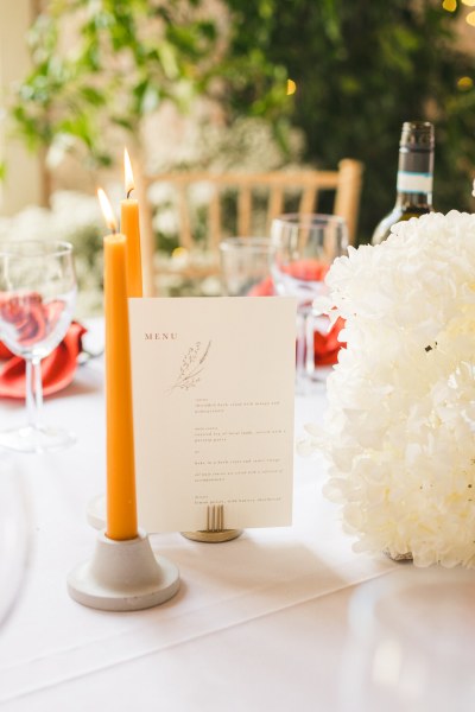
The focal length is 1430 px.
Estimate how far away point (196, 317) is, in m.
1.085
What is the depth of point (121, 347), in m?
0.971
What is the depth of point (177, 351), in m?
1.087
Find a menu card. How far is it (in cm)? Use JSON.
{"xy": [213, 411], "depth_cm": 109.9}
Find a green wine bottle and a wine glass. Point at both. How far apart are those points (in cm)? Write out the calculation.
Green wine bottle: pixel (411, 177), depth ≈ 142.2 cm
Wine glass: pixel (306, 275), depth ≈ 148.0 cm
Gap across the image ≈ 13.8 cm
Depth gap = 148.0 - 142.2 = 5.8 cm
Straight-line distance = sqrt(gap across the image^2 + depth gap^2) = sqrt(13.8^2 + 5.8^2) = 15.0 cm
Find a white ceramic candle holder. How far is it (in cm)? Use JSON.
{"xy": [124, 576], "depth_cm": 102.3}
